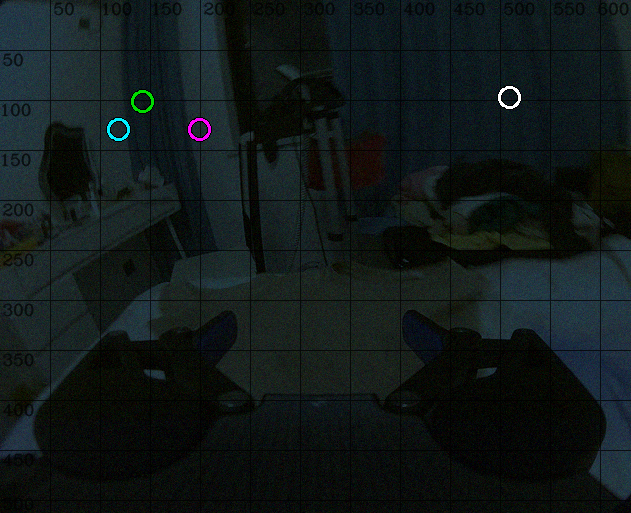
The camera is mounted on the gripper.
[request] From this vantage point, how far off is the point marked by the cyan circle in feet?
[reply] around 5.0 ft
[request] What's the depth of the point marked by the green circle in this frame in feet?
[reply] around 4.8 ft
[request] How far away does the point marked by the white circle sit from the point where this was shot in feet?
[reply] around 3.1 ft
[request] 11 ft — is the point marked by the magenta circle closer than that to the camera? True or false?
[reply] true
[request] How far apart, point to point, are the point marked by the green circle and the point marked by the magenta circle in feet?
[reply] around 1.6 ft
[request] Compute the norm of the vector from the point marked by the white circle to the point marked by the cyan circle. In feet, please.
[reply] around 7.5 ft
